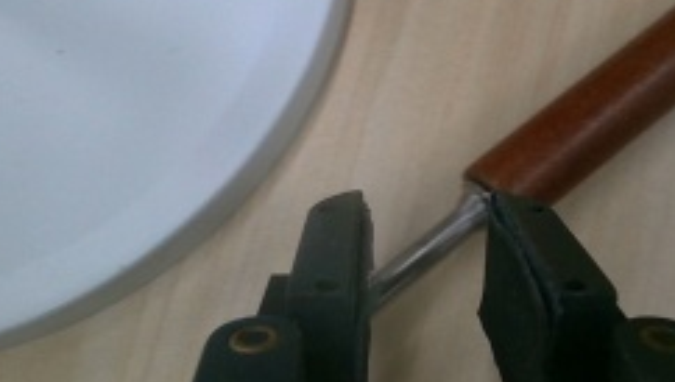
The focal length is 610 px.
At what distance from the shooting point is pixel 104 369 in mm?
137

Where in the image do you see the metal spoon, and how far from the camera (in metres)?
[670,43], 0.126 metres

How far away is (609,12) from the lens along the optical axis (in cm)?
15.0

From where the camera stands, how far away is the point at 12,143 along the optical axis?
0.467 feet

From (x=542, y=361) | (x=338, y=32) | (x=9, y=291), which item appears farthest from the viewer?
(x=338, y=32)

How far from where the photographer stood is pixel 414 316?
0.133m

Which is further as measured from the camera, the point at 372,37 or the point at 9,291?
the point at 372,37

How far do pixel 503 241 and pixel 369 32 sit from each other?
0.083 meters

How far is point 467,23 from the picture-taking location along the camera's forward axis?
153 mm

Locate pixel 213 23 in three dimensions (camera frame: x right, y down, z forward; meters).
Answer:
(-0.029, -0.040, 0.147)

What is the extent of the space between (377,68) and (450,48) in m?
0.019

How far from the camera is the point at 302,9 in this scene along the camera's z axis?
145mm

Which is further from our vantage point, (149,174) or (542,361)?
(149,174)

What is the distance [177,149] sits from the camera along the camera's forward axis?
13.8 centimetres

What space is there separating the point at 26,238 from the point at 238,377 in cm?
9.1

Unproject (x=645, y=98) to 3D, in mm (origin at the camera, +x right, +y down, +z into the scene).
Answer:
(65, -20, 125)

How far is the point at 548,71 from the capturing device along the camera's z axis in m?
0.147
